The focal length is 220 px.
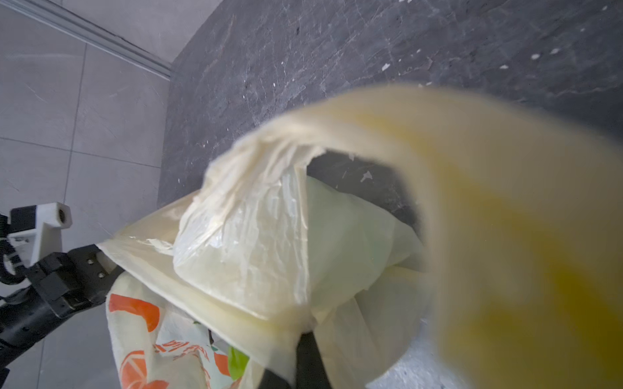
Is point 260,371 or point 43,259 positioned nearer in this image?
point 260,371

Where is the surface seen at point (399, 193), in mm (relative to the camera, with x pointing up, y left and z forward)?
(1, -69, 181)

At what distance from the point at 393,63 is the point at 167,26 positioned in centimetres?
60.4

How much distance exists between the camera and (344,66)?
22.8 cm

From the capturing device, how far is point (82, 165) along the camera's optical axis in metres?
0.52

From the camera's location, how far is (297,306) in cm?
8.9

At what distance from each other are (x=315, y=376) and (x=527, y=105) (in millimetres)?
178

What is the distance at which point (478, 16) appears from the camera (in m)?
0.16

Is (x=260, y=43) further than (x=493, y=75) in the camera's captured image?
Yes

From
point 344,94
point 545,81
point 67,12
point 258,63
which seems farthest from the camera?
point 67,12

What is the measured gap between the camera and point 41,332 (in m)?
0.24

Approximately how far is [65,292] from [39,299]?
3.1 centimetres

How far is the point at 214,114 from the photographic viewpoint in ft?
1.33

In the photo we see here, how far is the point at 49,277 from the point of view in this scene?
0.745 ft

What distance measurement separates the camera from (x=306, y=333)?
7.7 cm

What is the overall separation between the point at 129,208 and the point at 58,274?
436mm

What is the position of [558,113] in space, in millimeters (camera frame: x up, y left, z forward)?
(42, -136, 133)

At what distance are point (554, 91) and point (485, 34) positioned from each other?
0.06m

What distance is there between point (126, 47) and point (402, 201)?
31.69 inches

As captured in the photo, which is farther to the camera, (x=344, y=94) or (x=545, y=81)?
(x=344, y=94)

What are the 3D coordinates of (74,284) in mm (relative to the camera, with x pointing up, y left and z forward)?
(-99, 278, 241)

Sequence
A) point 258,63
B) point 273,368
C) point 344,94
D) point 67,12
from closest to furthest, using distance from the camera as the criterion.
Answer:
1. point 273,368
2. point 344,94
3. point 258,63
4. point 67,12

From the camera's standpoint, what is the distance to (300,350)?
0.07 meters
